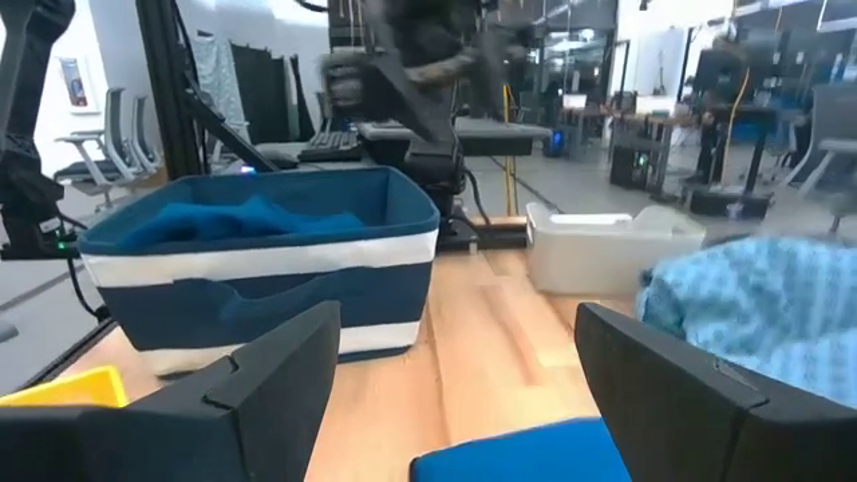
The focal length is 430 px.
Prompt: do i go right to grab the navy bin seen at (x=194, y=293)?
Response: No.

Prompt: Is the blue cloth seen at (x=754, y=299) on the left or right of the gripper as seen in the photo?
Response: right

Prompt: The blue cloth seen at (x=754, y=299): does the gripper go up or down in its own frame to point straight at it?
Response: down

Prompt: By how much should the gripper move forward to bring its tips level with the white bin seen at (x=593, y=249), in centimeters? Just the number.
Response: 37

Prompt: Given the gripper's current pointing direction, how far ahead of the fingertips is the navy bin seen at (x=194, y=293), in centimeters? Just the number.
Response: 20

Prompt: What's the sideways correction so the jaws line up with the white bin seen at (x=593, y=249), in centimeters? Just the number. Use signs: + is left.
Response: -18

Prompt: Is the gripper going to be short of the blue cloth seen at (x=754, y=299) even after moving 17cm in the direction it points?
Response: Yes.

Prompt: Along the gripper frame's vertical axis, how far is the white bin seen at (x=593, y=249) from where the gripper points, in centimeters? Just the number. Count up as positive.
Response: -13

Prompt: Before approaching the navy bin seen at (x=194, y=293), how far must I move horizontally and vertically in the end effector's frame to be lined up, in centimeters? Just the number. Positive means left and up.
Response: 19, -10

